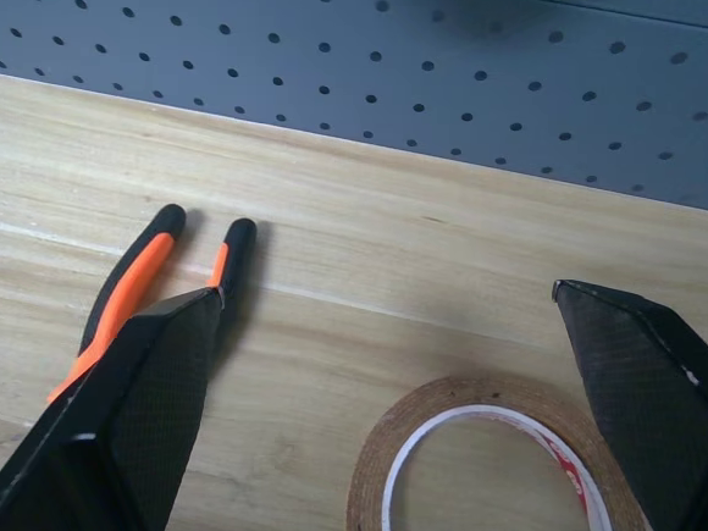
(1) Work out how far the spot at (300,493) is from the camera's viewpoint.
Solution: 175 millimetres
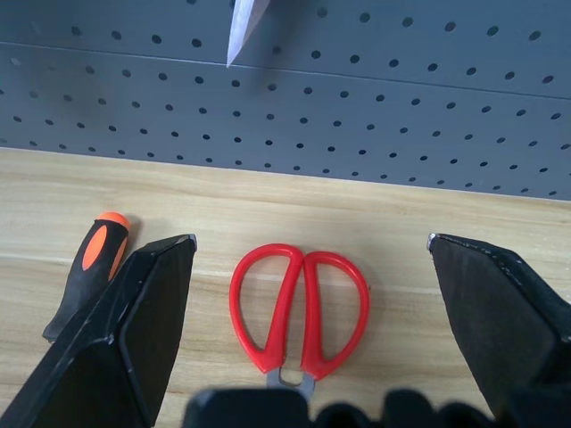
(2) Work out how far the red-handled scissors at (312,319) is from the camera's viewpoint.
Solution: 208 millimetres
